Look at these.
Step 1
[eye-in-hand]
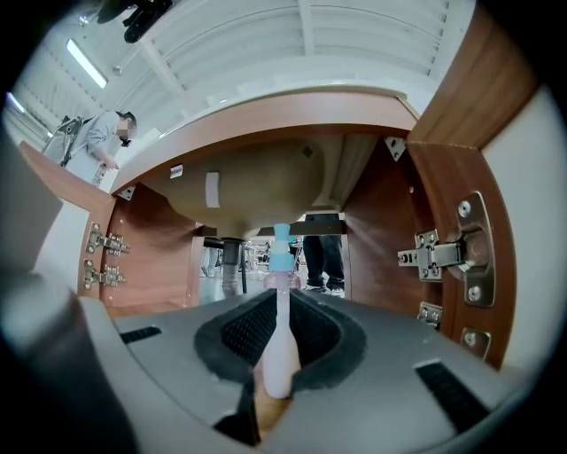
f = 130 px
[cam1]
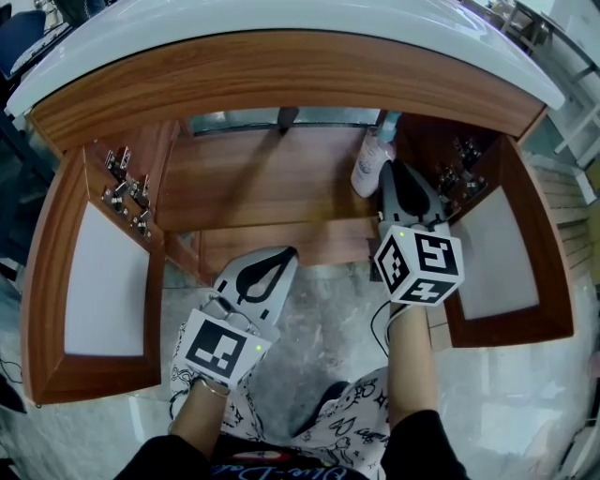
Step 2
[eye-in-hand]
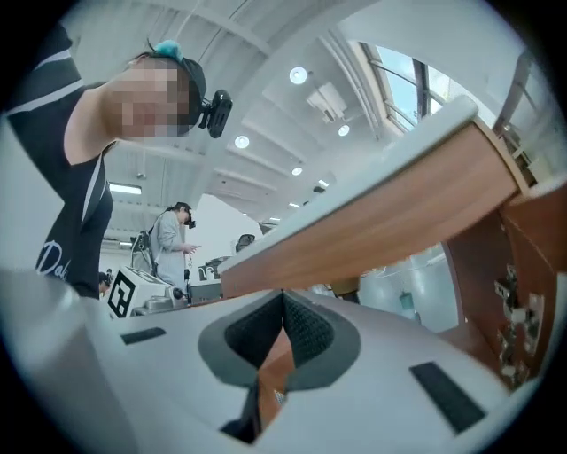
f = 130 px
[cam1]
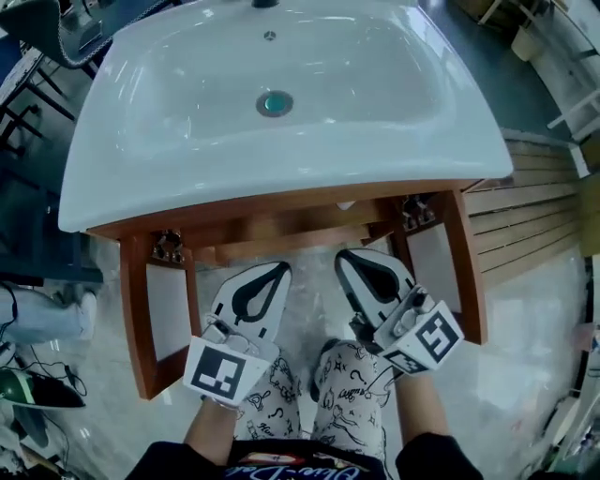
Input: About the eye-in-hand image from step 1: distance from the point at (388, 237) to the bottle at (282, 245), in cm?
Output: approx. 15 centimetres
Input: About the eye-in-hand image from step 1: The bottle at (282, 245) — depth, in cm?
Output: approx. 15 centimetres
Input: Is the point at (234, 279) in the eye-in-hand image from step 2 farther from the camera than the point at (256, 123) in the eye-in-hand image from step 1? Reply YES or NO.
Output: YES
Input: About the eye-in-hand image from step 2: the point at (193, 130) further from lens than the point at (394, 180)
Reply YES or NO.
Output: YES
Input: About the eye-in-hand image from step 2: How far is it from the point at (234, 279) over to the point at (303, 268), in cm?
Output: approx. 21 centimetres
